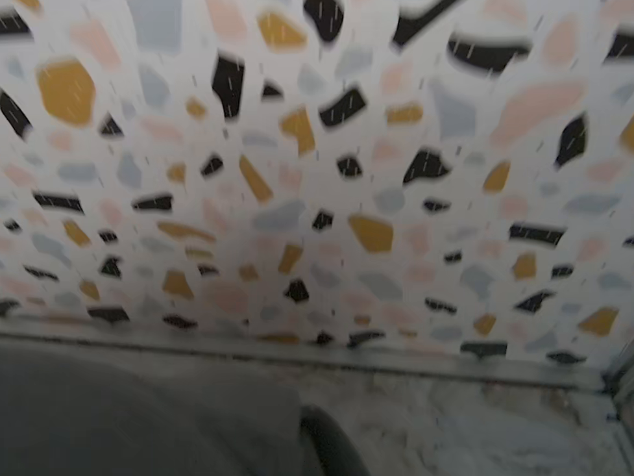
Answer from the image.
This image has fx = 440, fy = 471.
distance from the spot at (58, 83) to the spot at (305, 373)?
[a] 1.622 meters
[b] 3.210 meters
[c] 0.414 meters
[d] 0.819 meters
c
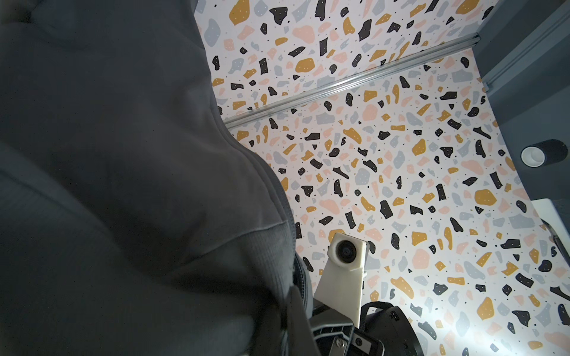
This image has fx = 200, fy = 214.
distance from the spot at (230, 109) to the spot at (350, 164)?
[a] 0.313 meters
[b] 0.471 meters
b
